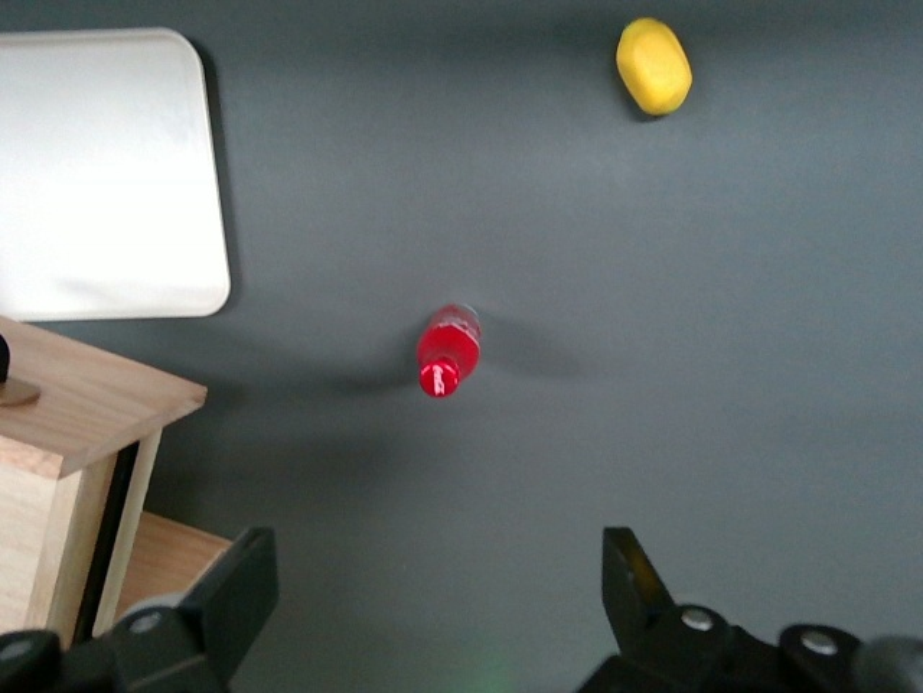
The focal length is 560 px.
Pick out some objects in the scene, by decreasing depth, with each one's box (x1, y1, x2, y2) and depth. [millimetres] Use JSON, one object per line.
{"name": "yellow lemon", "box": [616, 17, 692, 116], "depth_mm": 468}
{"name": "red bottle", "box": [417, 305, 482, 398], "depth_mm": 427}
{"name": "wooden cabinet", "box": [0, 318, 206, 644], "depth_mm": 301}

